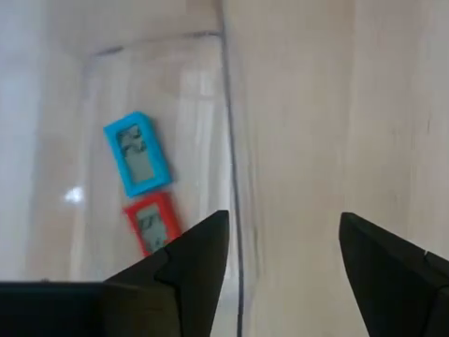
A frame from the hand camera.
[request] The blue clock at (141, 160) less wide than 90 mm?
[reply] Yes.
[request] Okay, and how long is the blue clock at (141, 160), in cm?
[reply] I'd guess 6.2 cm.
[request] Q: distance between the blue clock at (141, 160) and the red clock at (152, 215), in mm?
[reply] Best guess: 45 mm.
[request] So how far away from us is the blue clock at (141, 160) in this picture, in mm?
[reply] Estimated at 243 mm.
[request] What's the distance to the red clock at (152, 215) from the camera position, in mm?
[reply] Close to 240 mm.
